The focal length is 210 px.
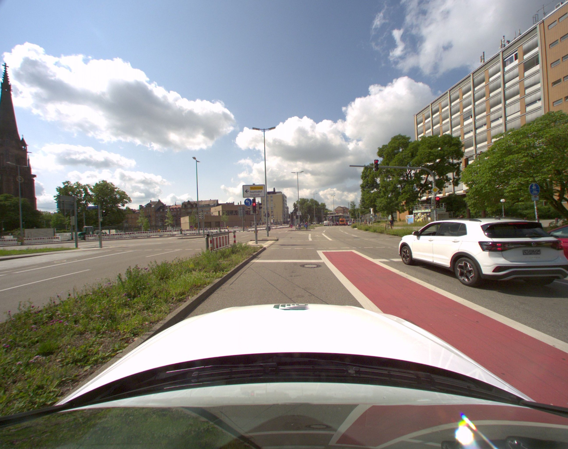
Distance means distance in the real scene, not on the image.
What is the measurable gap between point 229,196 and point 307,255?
8596 mm

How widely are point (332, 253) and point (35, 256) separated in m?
17.0

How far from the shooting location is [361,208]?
120 ft

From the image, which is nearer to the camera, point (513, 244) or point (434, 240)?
point (513, 244)

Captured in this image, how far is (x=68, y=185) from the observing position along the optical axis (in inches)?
2941

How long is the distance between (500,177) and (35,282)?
2508 cm

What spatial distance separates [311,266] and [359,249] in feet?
17.8

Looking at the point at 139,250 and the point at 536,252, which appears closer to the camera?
the point at 536,252

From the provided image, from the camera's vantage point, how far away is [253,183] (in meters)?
16.6

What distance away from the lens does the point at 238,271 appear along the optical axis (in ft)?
22.5

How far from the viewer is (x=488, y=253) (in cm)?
452

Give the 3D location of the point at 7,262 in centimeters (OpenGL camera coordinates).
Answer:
(-1395, -194, -1059)

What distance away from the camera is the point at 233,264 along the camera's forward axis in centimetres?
724

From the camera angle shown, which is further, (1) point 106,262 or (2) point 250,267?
(1) point 106,262

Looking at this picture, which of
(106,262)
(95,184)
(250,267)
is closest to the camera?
(250,267)

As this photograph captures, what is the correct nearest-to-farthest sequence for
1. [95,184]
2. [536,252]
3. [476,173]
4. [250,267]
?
[536,252] → [250,267] → [476,173] → [95,184]

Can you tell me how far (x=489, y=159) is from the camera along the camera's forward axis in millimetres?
13998

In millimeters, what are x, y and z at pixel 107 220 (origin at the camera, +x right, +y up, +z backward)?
(-66506, 926, -78105)

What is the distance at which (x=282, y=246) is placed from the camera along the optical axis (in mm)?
14287

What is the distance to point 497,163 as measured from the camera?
13933 mm

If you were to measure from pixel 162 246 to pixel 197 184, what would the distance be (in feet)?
68.0

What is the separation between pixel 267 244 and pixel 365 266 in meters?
9.74

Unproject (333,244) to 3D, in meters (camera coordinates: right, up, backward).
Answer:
(3.12, -1.47, -14.56)
